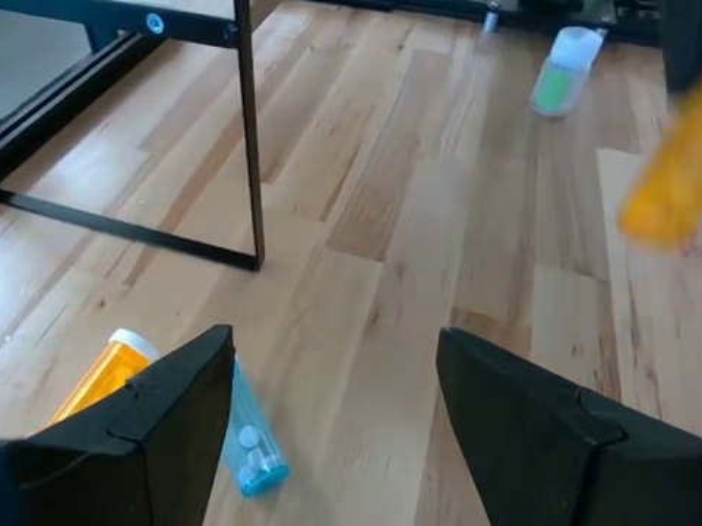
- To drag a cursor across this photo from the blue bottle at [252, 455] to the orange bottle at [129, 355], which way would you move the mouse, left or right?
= left
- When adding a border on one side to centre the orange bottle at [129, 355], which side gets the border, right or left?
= left
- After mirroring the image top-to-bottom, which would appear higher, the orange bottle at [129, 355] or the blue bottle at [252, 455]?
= the blue bottle
